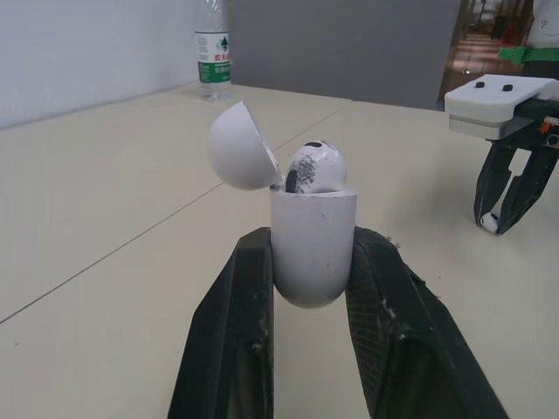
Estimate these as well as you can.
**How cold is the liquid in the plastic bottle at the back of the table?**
I can't tell its temperature from a photo.

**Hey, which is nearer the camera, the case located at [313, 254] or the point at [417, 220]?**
The case located at [313, 254].

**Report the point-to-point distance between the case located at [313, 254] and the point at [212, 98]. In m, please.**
0.672 m.

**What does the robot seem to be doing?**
It seems to be handling a small white container with its lid flipped open, while a second gripper at the right holds a small white item.

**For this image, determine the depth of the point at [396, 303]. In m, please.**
0.063 m.

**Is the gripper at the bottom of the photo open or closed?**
Closed around a white object.

